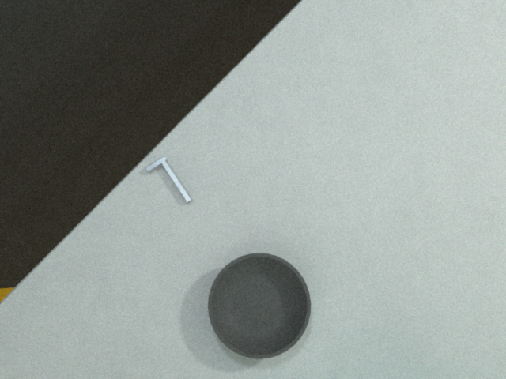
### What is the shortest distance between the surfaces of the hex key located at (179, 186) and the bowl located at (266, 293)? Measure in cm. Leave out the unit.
7

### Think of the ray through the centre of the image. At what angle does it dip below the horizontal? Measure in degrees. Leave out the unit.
80

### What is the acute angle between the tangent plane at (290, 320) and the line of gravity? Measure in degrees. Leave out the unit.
48

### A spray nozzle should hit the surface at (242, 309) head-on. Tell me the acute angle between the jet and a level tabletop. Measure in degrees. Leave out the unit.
90

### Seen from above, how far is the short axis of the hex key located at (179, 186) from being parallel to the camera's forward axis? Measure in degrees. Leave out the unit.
56

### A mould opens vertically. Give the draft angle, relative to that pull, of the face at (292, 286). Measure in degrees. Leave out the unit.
43

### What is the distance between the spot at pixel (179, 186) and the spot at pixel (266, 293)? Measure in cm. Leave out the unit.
12

